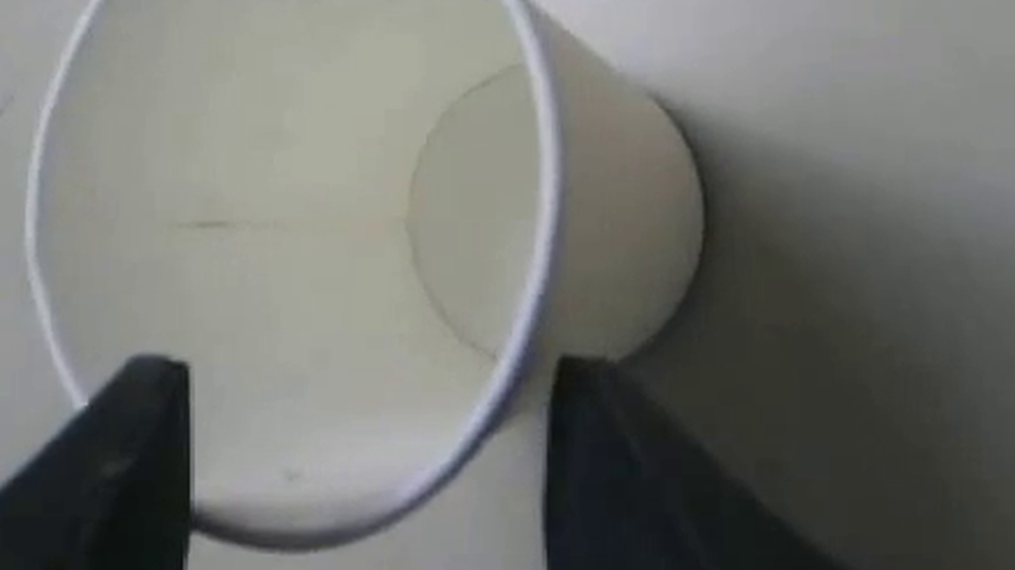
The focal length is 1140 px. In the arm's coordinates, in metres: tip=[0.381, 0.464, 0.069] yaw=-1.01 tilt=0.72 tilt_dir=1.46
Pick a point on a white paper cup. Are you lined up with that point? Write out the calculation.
White paper cup: at (334, 177)
Spot straight below the gripper: (655, 360)
Offset right in the image ≈ -0.045 m
Offset up in the image ≈ 0.030 m
Image right, in the arm's axes = (cos(yaw), sin(yaw)) = (cos(-1.01), sin(-1.01)) = (0.532, -0.847)
Image up, in the arm's axes = (-sin(yaw), cos(yaw)) = (0.847, 0.532)
Move = offset right × image right + offset up × image up = -0.045 × (0.532, -0.847) + 0.030 × (0.847, 0.532) = (0.001, 0.054) m
Target = tip + move = (0.381, 0.464) + (0.001, 0.054) = (0.382, 0.518) m
Length of the move = √(0.001² + 0.054²) = 0.054 m
Lined up (within 0.02 m)? 0.054 ≥ 0.02, so no
